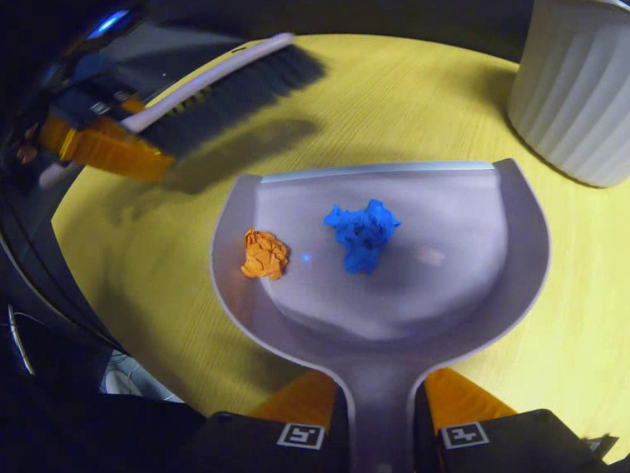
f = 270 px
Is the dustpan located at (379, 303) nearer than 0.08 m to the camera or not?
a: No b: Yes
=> a
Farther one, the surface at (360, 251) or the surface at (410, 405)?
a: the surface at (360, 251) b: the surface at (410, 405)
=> a
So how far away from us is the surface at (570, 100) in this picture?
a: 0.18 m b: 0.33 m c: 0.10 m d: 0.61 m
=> c
